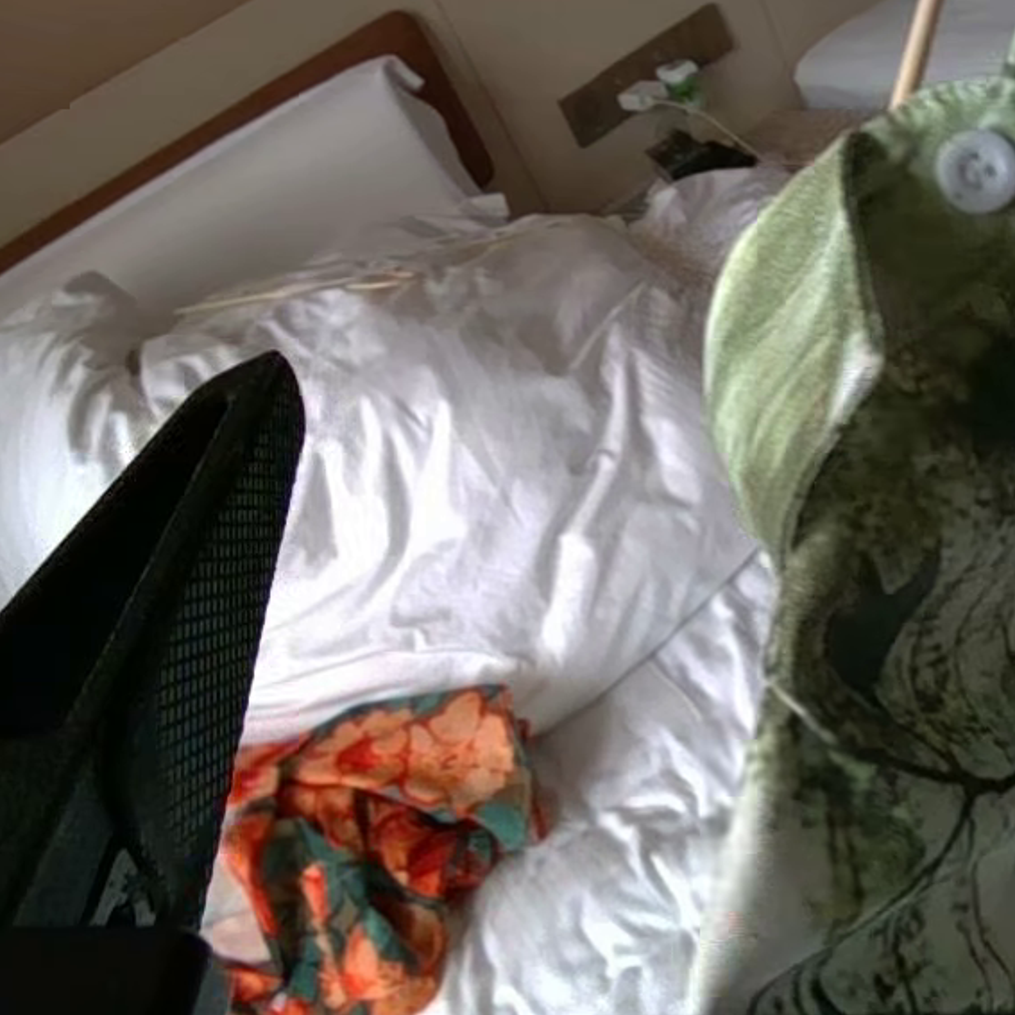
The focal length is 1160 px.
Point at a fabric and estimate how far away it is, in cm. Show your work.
Pixel: (383, 806)
Edges: (236, 885), (536, 840)
Span in pixels = √((536 - 236)² + (885 - 840)²) = 303 px
Actual span ≈ 21.1 cm
Depth = focal length · actual span / span in pixels = 1160 · 21.1 / 303 = 80.8 cm
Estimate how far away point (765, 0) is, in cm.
205.4
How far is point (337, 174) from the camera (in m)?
1.471
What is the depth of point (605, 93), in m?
1.924
